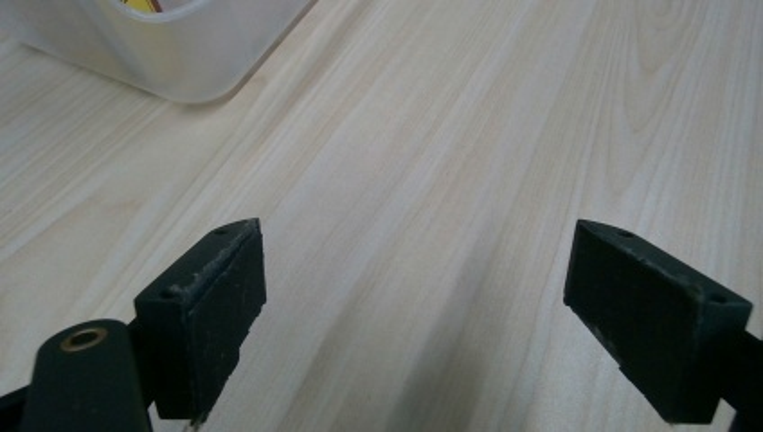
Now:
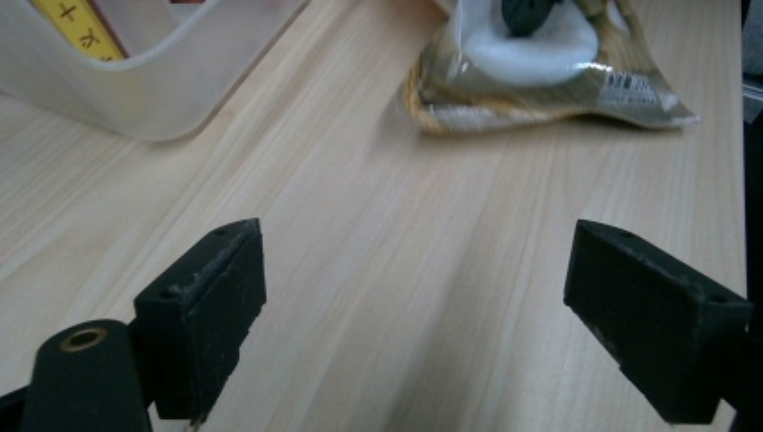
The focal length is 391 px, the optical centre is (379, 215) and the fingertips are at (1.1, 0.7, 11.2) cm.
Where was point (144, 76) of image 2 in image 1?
[180, 32]
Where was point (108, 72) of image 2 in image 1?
[145, 24]
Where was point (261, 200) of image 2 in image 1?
[294, 166]
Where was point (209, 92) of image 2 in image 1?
[243, 56]
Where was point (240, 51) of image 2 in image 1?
[275, 15]
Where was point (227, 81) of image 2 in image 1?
[261, 47]
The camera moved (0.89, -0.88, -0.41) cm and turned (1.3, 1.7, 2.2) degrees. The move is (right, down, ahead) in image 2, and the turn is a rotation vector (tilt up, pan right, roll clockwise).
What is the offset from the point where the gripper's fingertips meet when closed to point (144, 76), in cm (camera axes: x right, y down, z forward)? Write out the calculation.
In image 1: (180, 32)
Lens distortion: small
Corrected for the turn = (180, 32) rotated by (-1.3, -1.7, -2.2) degrees = (160, 48)
Shift in y = 48 − 76 = -28 px
Pixels from centre = 48 − 215 = -167 px
Depth = (focal length × move down − pixels from centre × move ahead) ÷ shift = (391 × (-0.88) − (-167) × (-0.41)) ÷ (-28) = (-344.08 − 68.47) ÷ (-28) = -412.55 ÷ (-28) = 14.7 cm
Right of the camera = (x − centre x) × depth ÷ focal length = (144 − 379) × 14.7 ÷ 391 = -8.8 cm
Down from the camera = (y − centre y) × depth ÷ focal length = (76 − 215) × 14.7 ÷ 391 = -5.2 cm
Offset = (right, down, depth) − fingertips = (-8.8, -5.2, 14.7) − (1.1, 0.7, 11.2) = (-9.9, -5.9, 3.5) cm
Would closing now pinch that exact spot? no
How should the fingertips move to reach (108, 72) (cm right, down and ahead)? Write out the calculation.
In image 1: (145, 24)
Lens distortion: small
Corrected for the turn = (145, 24) rotated by (-1.3, -1.7, -2.2) degrees = (124, 41)
Shift in y = 41 − 72 = -31 px
Pixels from centre = 41 − 215 = -174 px
Depth = (focal length × move down − pixels from centre × move ahead) ÷ shift = (391 × (-0.88) − (-174) × (-0.41)) ÷ (-31) = (-344.08 − 71.34) ÷ (-31) = -415.42 ÷ (-31) = 13.4 cm
Right of the camera = (x − centre x) × depth ÷ focal length = (108 − 379) × 13.4 ÷ 391 = -9.3 cm
Down from the camera = (y − centre y) × depth ÷ focal length = (72 − 215) × 13.4 ÷ 391 = -4.9 cm
Offset = (right, down, depth) − fingertips = (-9.3, -4.9, 13.4) − (1.1, 0.7, 11.2) = (-10.4, -5.6, 2.2) cm
Would closing now pinch that exact spot? no
